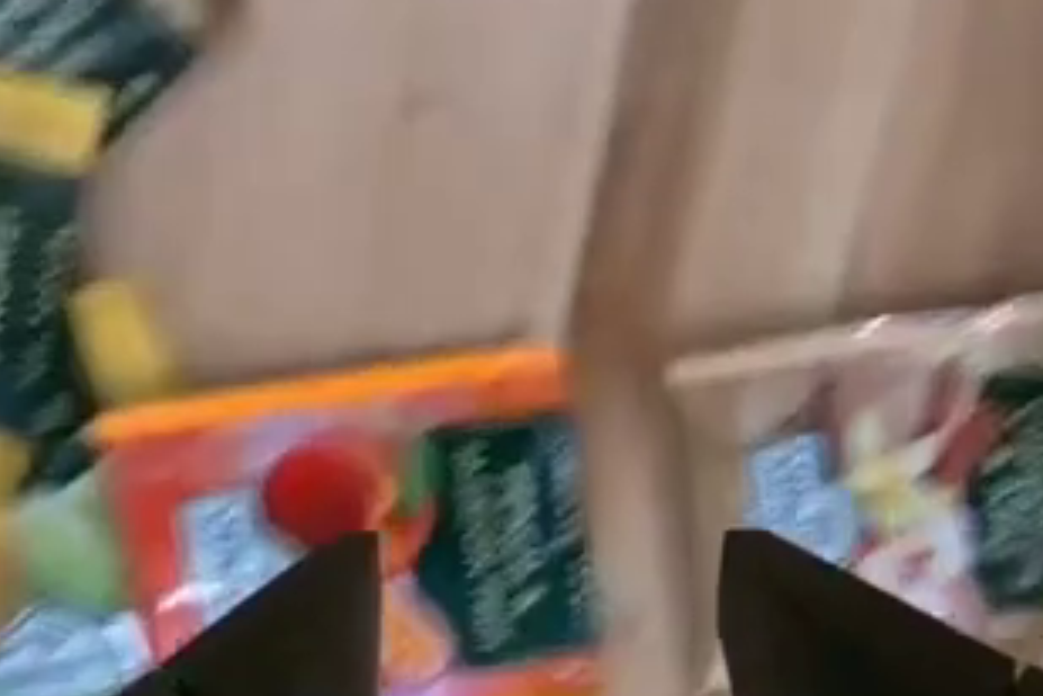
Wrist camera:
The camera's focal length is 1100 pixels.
is the dark label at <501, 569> narrow enough for a gripper opening of 0.05 metres? True or false?
=> true
where is the red-orange packet at <420, 451> relative to the dark label at <501, 569> in camera left/right, up/down, forward/back terms?
=> 0.013 metres to the left, 0.020 metres up, 0.004 metres back
